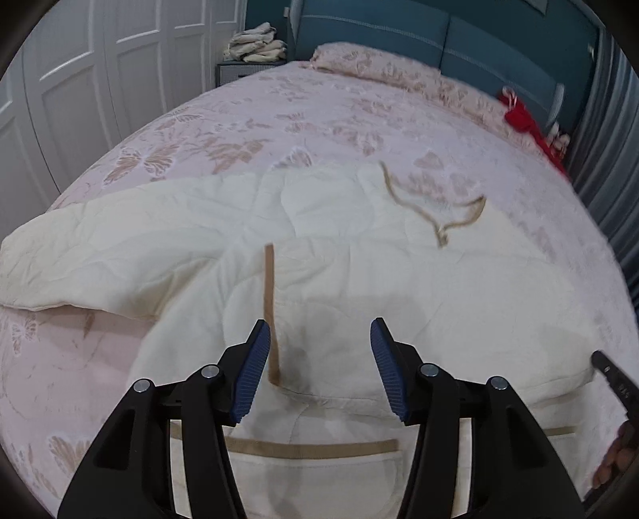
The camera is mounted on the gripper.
the surface at <348, 126> minus the surface at <206, 188> depth (metres) = 0.226
greater camera distance (the surface at <162, 143>, the surface at <175, 95>) = surface at <175, 95>
closer to viewer the surface at <348, 94> vs the surface at <356, 311> = surface at <356, 311>
viewer distance to the surface at <503, 189> (metres) = 0.438
